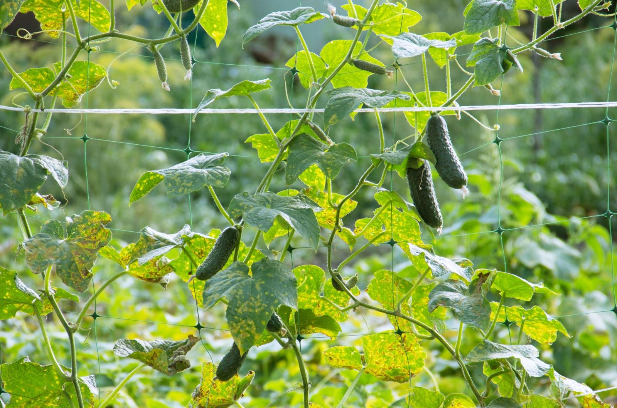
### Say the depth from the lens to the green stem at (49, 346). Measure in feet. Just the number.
4.2

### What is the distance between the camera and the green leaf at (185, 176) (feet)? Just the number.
3.9

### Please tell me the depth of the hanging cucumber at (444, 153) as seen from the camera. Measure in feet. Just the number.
4.0

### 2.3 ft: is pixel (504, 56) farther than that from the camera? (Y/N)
Y

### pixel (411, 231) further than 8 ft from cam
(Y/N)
N

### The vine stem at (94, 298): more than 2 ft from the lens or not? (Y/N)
Y

